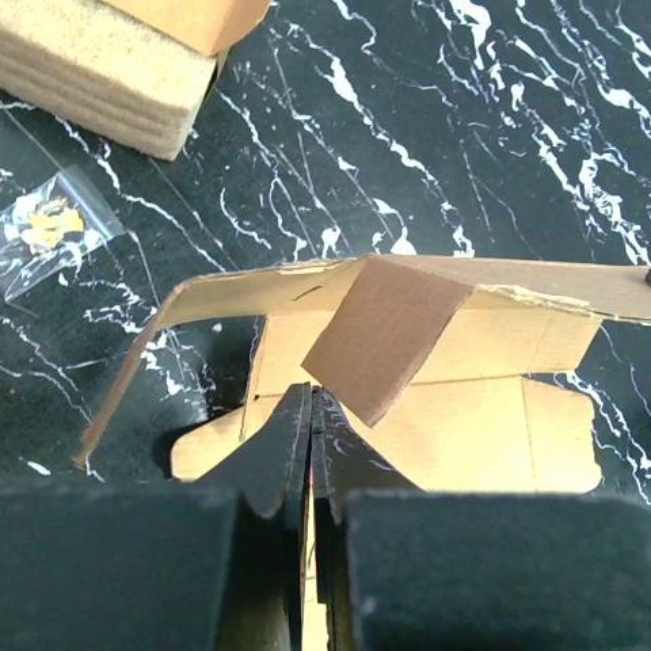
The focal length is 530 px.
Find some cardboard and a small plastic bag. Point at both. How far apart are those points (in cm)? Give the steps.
Cardboard: at (210, 26), depth: about 23.8 cm
Small plastic bag: at (63, 220), depth: about 24.3 cm
Difference across the image: about 11.1 cm
Depth difference = 24.3 - 23.8 = 0.5 cm
Total distance = sqrt(difference across the image^2 + depth difference^2) = sqrt(11.1^2 + 0.5^2) = 11.1 cm
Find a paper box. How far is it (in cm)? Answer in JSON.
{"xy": [425, 342], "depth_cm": 13.3}
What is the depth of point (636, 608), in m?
0.030
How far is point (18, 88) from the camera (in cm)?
24.1
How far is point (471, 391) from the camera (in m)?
0.310
